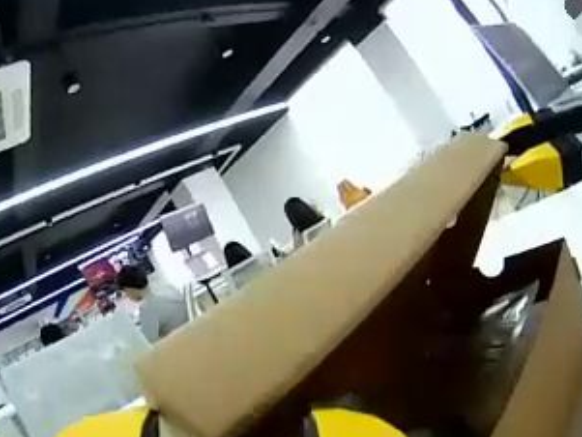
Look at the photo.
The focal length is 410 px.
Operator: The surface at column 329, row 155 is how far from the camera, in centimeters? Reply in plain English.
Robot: In camera coordinates, the surface at column 329, row 155 has a depth of 581.3 centimeters.
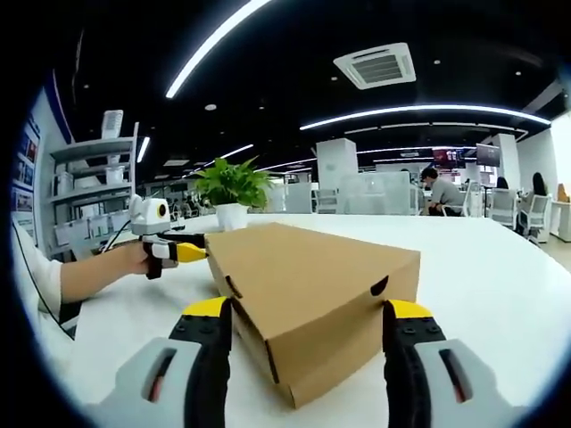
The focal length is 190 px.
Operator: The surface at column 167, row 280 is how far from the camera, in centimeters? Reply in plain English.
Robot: In camera coordinates, the surface at column 167, row 280 has a depth of 31.9 centimeters.
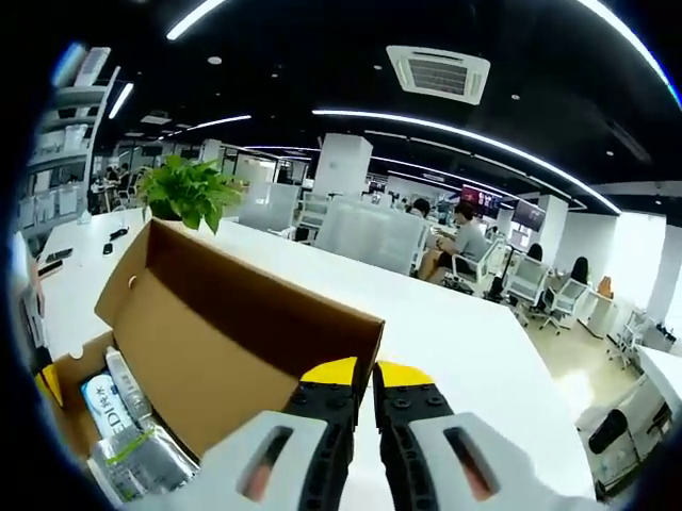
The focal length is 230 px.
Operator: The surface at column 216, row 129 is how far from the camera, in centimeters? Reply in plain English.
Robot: In camera coordinates, the surface at column 216, row 129 has a depth of 393.0 centimeters.
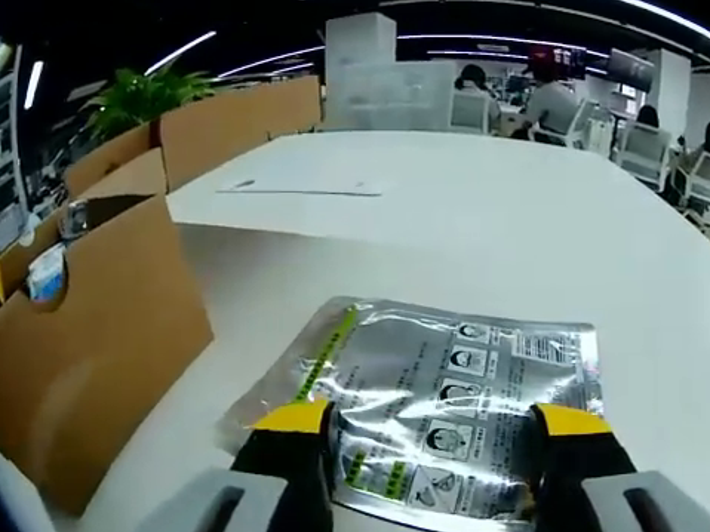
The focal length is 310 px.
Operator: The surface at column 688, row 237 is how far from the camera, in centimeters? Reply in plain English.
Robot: In camera coordinates, the surface at column 688, row 237 has a depth of 21.3 centimeters.
